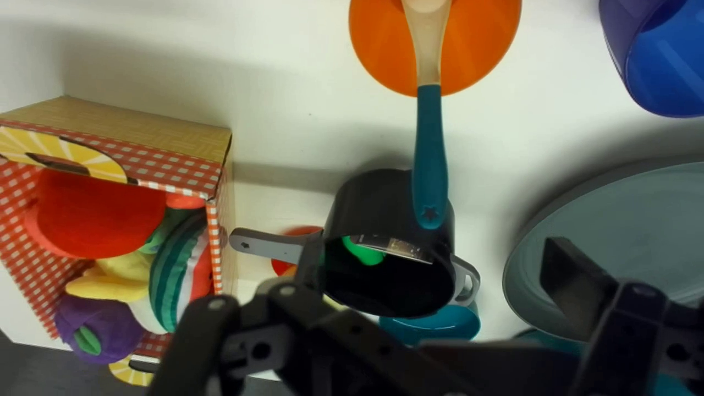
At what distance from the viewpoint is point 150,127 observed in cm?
30.9

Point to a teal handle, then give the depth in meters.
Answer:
[430,153], 0.201 meters

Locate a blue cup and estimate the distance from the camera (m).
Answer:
[666,66], 0.234 m

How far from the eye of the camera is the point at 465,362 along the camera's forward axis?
9.0cm

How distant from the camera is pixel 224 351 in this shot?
9.5cm

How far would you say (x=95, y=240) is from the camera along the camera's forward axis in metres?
0.269

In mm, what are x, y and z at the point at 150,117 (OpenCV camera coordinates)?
(-165, -66, 328)

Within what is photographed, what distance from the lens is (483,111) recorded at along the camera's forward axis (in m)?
0.303

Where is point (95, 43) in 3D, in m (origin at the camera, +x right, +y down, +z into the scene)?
(-0.190, -0.114, 0.298)

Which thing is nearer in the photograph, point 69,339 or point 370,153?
point 370,153

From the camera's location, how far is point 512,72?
0.281 metres

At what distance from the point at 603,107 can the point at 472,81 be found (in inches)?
5.75

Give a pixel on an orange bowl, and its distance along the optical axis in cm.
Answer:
(380, 55), 22.1 cm

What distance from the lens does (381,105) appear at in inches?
12.14

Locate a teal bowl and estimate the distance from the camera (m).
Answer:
(440, 324), 0.501 m

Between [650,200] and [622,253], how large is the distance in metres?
0.067

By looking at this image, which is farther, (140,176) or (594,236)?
(594,236)

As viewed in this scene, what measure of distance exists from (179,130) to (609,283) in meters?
0.301

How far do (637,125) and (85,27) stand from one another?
409 mm

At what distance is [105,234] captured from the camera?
0.270 metres

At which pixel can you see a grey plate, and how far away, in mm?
[621,231], 369 mm

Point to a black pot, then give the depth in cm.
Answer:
(388,201), 30.9 cm

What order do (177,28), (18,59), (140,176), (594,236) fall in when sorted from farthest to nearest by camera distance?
(594,236) → (18,59) → (177,28) → (140,176)
